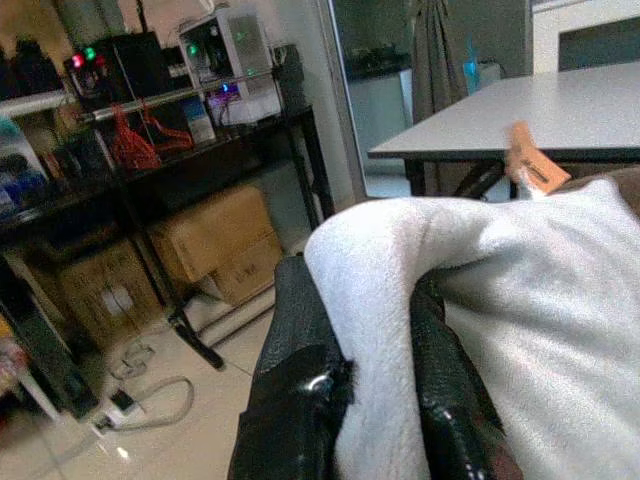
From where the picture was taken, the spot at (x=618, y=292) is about 9.6 cm away.
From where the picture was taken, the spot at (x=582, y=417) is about 8.6 cm away.
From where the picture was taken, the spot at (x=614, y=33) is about 94.8 cm away.
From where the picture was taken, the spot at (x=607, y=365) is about 8.9 cm away.
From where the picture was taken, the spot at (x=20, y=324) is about 115.0 cm away.
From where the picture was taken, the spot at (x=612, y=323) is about 9.1 cm away.
